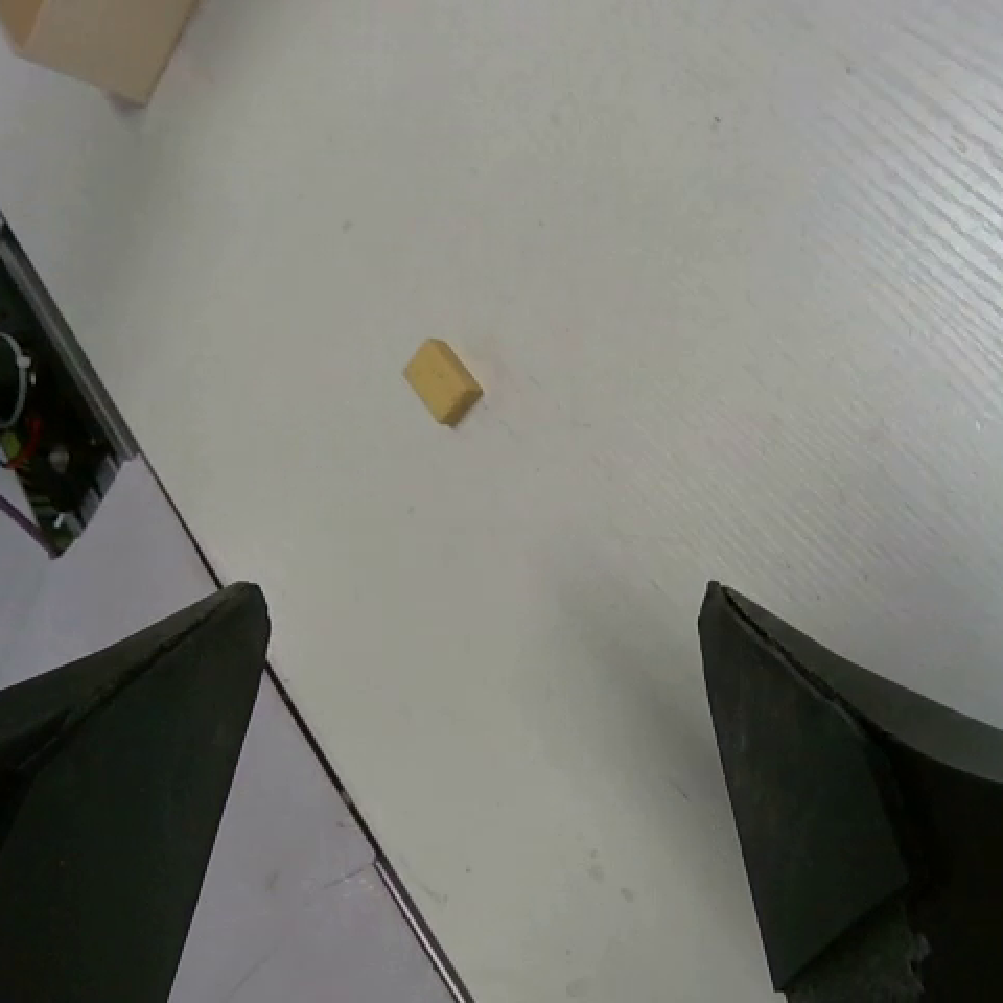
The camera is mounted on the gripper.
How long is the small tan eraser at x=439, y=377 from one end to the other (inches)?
about 1.4 inches

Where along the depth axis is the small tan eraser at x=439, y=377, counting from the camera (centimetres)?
about 35.8 centimetres

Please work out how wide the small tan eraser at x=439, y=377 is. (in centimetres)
about 2.4 centimetres

